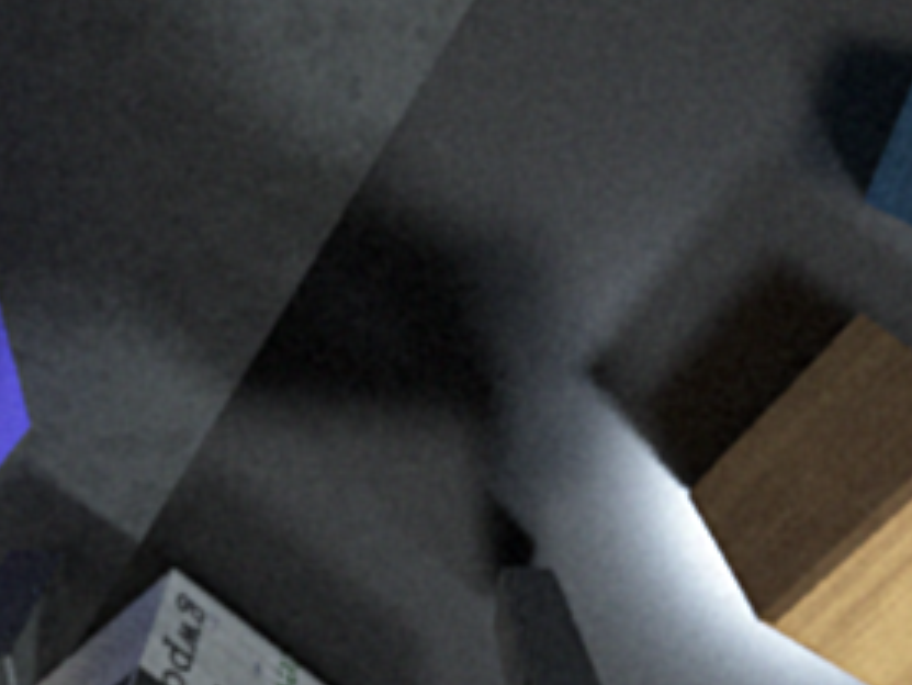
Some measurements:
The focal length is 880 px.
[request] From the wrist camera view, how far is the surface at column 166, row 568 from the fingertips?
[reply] 0.8 in.
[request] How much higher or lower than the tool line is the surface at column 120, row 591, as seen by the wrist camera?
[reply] Down by 0.2 in.
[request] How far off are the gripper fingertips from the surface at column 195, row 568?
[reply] 0.6 in.
